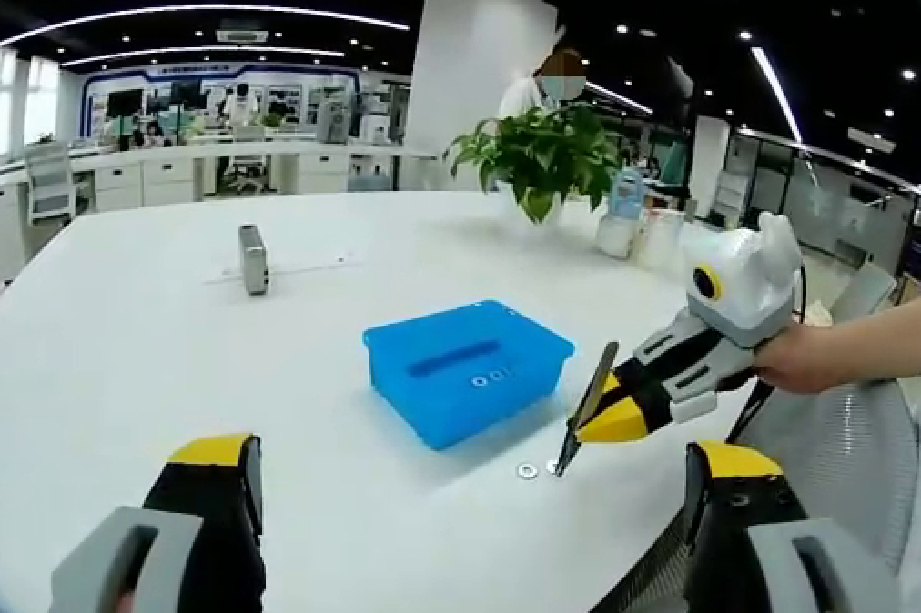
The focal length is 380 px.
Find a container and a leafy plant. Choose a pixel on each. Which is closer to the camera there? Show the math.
Container: at (459, 368), depth ≈ 37.9 cm
Leafy plant: at (543, 153), depth ≈ 73.6 cm
Compare the depths: 37.9 < 73.6
Closer: container
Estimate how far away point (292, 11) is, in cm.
379.2
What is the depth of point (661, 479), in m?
0.252
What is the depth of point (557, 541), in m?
0.198
